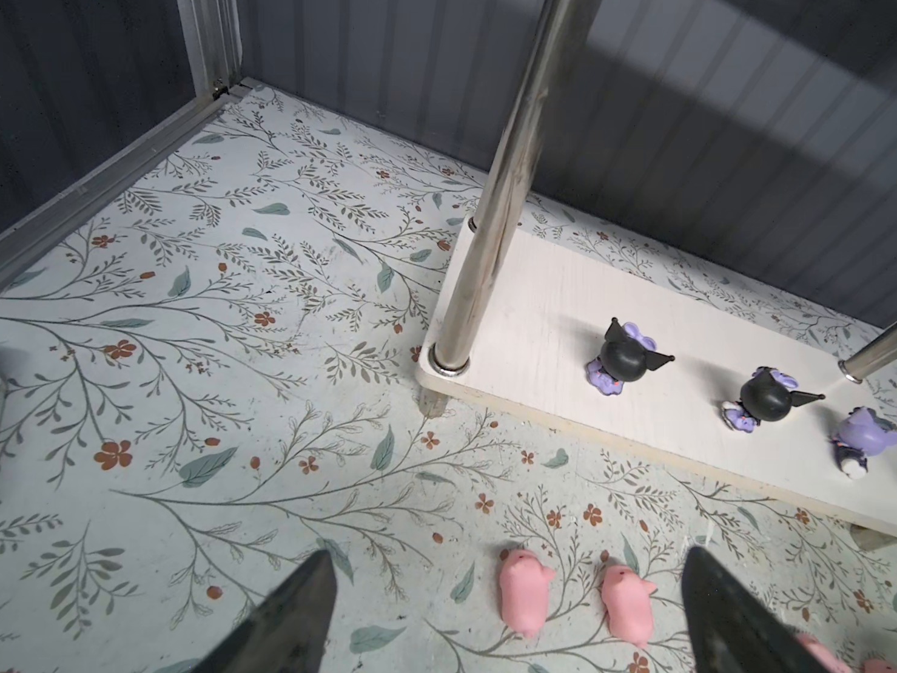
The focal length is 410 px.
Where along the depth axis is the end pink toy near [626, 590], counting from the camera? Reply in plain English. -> About 28.4 cm.
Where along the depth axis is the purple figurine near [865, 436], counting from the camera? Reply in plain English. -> About 36.6 cm.
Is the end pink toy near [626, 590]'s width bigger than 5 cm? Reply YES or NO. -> NO
